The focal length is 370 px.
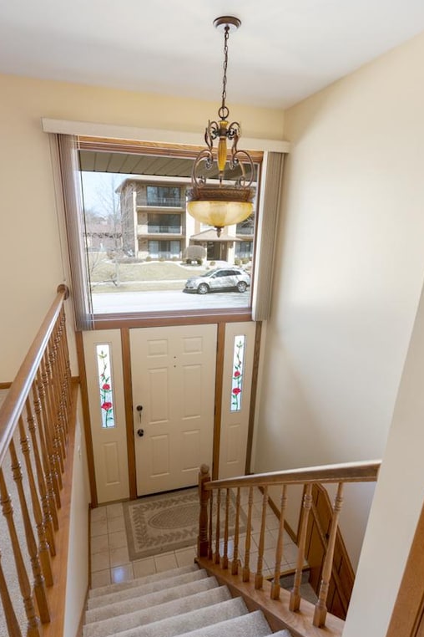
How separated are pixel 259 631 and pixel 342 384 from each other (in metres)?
1.76

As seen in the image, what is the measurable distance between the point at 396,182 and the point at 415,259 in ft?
1.65

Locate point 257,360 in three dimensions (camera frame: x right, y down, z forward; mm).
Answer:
(510, 490, 4113)

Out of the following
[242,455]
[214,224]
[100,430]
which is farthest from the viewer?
[242,455]

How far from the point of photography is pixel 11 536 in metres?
0.94

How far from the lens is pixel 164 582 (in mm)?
2597

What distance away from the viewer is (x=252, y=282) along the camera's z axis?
154 inches

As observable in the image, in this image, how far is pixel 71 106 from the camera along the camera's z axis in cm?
294

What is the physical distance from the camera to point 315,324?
3.21 meters

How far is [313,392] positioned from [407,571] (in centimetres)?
232

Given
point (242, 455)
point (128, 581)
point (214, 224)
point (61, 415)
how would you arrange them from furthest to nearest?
1. point (242, 455)
2. point (128, 581)
3. point (61, 415)
4. point (214, 224)

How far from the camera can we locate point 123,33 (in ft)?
7.12

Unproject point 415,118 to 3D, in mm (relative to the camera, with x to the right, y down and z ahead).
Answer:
(1154, -1125, 2221)

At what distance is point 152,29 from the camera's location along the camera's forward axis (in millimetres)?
2139

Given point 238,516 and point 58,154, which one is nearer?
point 238,516

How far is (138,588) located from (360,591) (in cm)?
208

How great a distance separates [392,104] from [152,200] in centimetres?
205

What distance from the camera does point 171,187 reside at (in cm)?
357

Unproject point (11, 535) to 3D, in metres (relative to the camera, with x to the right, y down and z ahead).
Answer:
(-0.55, 0.59, 0.93)

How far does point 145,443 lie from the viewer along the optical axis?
3911mm

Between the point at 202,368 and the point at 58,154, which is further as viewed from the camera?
the point at 202,368

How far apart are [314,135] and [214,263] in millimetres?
1423

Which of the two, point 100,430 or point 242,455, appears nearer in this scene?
point 100,430
